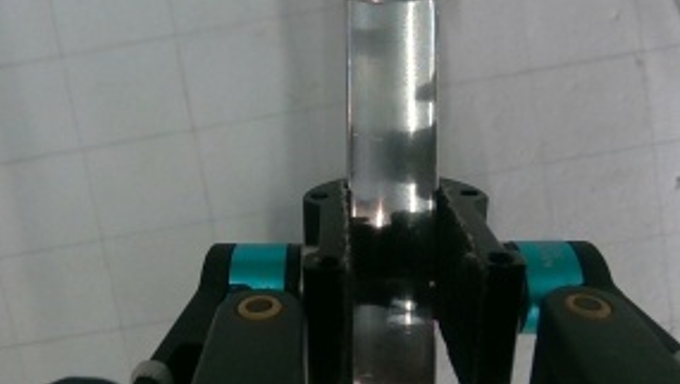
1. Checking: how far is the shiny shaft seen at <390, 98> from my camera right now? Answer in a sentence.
From the viewpoint of this photo, the shiny shaft seen at <390, 98> is 3.4 in away.
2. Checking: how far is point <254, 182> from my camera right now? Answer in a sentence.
From the viewpoint of this photo, point <254, 182> is 4.3 in away.
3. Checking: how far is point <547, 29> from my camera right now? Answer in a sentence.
From the viewpoint of this photo, point <547, 29> is 4.2 in away.
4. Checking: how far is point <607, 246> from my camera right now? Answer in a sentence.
From the viewpoint of this photo, point <607, 246> is 4.4 in away.
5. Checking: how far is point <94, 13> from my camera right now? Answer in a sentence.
From the viewpoint of this photo, point <94, 13> is 4.2 in away.
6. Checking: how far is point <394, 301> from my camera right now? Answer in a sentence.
From the viewpoint of this photo, point <394, 301> is 3.4 in away.
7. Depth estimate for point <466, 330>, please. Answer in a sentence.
Relative to the camera, point <466, 330> sits at a depth of 2.9 in.
